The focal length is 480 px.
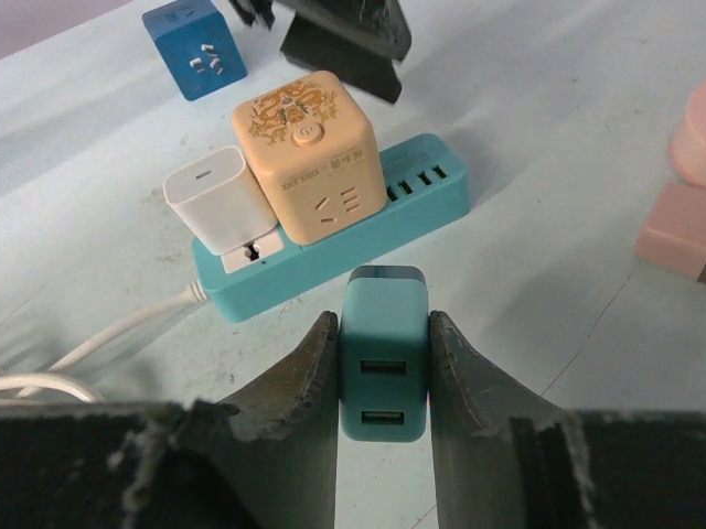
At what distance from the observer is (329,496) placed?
0.340 feet

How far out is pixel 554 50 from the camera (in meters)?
0.366

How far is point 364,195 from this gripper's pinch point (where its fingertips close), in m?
0.106

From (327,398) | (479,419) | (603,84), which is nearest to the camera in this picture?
(479,419)

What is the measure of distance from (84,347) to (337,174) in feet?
0.538

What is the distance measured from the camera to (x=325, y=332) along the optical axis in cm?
12.4

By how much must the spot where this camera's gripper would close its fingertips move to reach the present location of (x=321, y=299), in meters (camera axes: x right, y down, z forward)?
(-0.027, 0.001, 0.120)

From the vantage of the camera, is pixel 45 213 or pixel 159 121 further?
pixel 159 121

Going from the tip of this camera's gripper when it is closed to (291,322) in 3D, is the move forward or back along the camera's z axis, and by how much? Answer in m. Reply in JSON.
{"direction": "forward", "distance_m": 0.114}

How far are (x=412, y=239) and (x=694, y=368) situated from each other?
0.501 ft

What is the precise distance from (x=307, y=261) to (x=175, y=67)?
252 mm

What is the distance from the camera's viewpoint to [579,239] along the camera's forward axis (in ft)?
0.833

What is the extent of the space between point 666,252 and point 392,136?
0.194 meters

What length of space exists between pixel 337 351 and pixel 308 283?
149 mm

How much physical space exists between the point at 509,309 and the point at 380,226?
82mm

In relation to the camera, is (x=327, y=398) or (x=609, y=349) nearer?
(x=327, y=398)

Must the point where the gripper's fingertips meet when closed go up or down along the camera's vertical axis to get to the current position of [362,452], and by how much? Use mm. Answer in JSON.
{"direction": "down", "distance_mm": 66}

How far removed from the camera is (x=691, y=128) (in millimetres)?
249

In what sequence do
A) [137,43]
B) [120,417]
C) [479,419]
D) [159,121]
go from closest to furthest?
1. [120,417]
2. [479,419]
3. [159,121]
4. [137,43]

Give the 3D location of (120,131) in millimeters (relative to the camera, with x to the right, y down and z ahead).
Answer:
(-200, -115, 424)

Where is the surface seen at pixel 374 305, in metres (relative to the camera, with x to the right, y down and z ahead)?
(0.006, 0.012, 0.137)

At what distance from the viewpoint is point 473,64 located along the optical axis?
1.233 ft

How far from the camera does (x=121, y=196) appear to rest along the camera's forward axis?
36.5 cm

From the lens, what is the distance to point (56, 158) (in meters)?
0.419

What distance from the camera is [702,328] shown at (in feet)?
0.686

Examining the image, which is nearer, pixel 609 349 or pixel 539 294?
pixel 609 349

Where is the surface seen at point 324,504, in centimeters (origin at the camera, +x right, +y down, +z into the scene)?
(-0.6, 5.0, 9.9)
